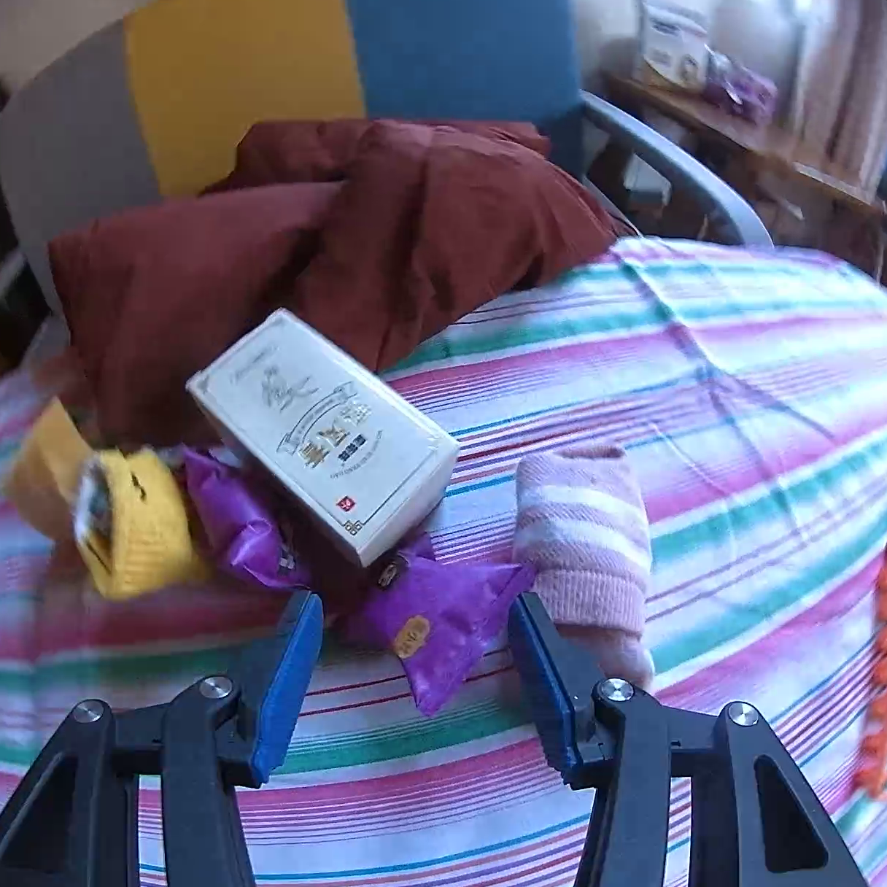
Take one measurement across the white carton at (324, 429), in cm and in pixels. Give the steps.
Real span ~ 5.2 cm
Edge pixels: (277, 480), (375, 375)
Span in pixels = sqrt((375 - 277)**2 + (480 - 375)**2) = 144 px
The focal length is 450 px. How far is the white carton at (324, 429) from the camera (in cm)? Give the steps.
Depth = focal length * real span / span in pixels = 450 * 5.2 / 144 = 16.2 cm
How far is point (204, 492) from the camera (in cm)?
15.4
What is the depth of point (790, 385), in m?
0.211
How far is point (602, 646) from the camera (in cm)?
13.0
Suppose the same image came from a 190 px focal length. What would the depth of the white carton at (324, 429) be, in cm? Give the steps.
Depth = focal length * real span / span in pixels = 190 * 5.2 / 144 = 6.9 cm
